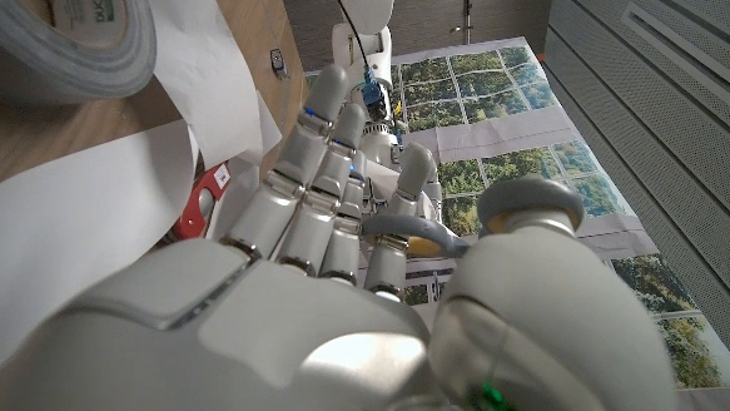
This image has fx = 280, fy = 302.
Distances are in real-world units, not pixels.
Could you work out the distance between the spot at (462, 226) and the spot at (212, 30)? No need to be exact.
63cm
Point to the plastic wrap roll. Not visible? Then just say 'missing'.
missing
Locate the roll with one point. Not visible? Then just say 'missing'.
(61, 40)
